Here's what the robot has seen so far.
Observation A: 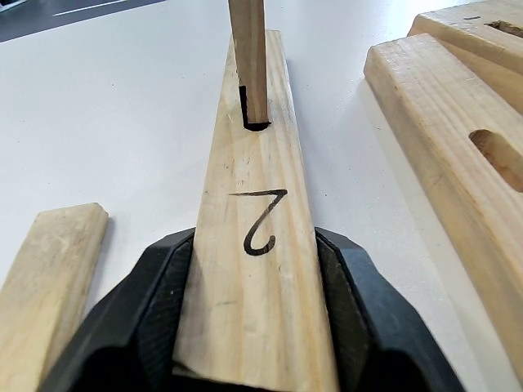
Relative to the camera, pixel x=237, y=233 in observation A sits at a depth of 8.5 cm.
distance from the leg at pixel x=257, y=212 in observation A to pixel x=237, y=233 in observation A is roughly 1.1 cm
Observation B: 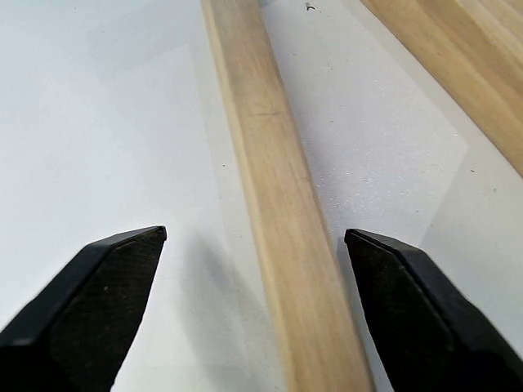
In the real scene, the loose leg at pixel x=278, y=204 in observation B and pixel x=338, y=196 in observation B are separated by 4.0 cm, point to point.
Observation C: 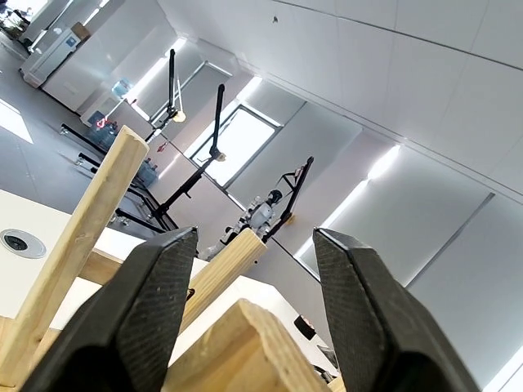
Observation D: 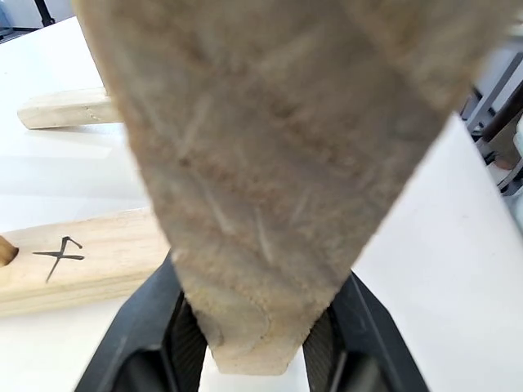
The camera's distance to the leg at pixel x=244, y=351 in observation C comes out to 6.2 cm.
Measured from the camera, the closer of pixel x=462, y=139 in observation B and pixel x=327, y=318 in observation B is pixel x=327, y=318 in observation B.
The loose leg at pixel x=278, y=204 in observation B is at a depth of 8.3 cm.
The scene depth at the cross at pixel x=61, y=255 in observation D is 12.7 cm.
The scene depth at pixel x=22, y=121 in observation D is 25.4 cm.
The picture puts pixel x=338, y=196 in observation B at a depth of 11.1 cm.
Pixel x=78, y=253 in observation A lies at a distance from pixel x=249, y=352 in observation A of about 7.3 cm.
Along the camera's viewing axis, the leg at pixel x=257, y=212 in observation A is 8.9 cm out.
